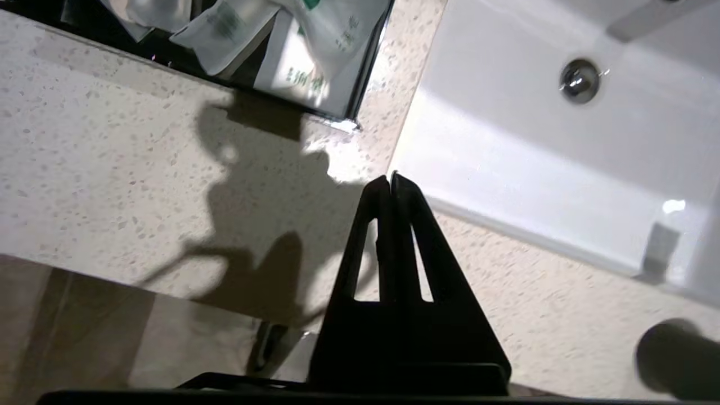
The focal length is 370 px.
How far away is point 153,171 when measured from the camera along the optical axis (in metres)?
0.264

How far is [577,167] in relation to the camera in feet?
1.608

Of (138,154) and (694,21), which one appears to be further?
(694,21)

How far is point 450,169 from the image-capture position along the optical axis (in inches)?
17.99

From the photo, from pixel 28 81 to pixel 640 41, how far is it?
633 millimetres

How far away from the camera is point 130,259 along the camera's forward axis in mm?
270

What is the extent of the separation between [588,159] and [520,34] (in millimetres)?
191

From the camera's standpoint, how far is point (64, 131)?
251 millimetres

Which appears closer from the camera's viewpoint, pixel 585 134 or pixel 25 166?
pixel 25 166

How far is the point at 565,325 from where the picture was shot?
0.344 metres

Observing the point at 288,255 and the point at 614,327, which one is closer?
the point at 288,255

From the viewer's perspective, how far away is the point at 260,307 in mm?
292

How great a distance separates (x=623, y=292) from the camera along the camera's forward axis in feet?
1.150

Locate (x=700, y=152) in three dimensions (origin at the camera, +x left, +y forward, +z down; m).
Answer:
(-0.477, 0.507, -0.081)

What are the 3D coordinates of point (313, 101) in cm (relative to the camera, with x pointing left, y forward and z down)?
(3.4, 25.8, -7.6)

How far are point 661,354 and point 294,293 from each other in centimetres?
37.5

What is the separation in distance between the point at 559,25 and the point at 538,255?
316mm

